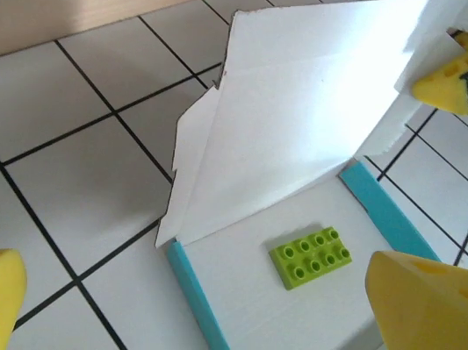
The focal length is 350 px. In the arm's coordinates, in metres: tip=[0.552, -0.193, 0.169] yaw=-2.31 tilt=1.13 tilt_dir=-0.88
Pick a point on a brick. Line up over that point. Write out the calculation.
Brick: pixel (311, 256)
Going straight down, the gripper lands at: (121, 342)
Offset right in the image: about 0.141 m
Offset up in the image: about 0.064 m
Image right, in the arm's axes = (cos(yaw), sin(yaw)) = (cos(-2.31), sin(-2.31)) = (-0.674, -0.739)
Image up, in the arm's axes = (-sin(yaw), cos(yaw)) = (0.739, -0.674)
Move = offset right * image right + offset up * image up = 0.141 * (-0.674, -0.739) + 0.064 * (0.739, -0.674) = (-0.048, -0.147) m
Target = tip + move = (0.552, -0.193) + (-0.048, -0.147) = (0.504, -0.340) m
Length of the move = sqrt((-0.048)^2 + (-0.147)^2) = 0.155 m
Lined up already (within 0.02 m)? 0.155 >= 0.02, so no
